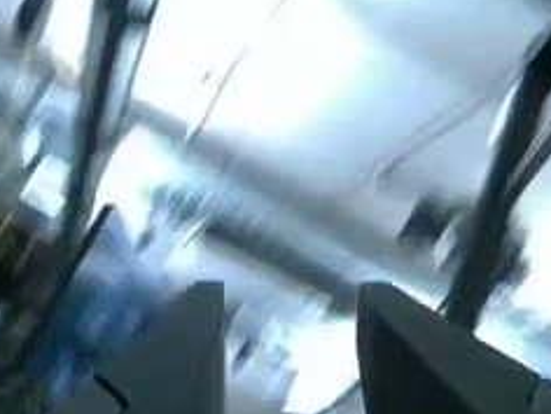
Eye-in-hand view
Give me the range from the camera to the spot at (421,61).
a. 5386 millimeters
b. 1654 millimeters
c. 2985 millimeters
c

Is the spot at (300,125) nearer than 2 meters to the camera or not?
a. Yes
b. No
b

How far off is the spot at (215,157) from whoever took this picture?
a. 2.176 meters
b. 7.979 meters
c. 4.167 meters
c

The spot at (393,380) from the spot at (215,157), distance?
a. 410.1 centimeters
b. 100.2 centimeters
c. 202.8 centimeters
a

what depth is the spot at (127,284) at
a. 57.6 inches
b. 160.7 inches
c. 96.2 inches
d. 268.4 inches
a

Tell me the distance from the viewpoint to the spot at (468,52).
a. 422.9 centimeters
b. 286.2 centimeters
b

